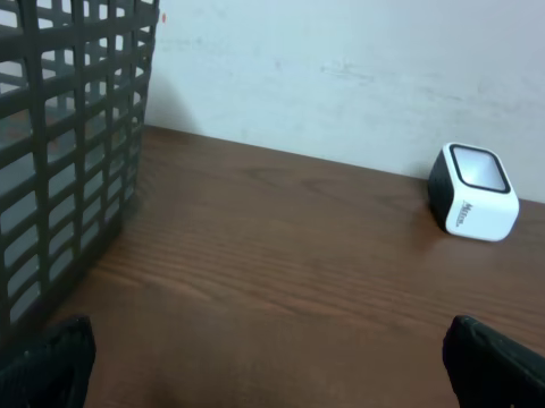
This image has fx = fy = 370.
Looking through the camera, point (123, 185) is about 12.6 in away.
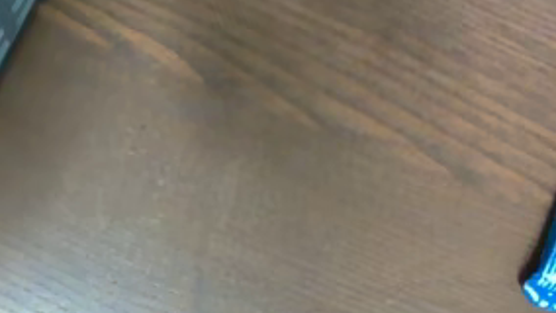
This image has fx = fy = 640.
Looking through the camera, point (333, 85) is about 15.5 in away.
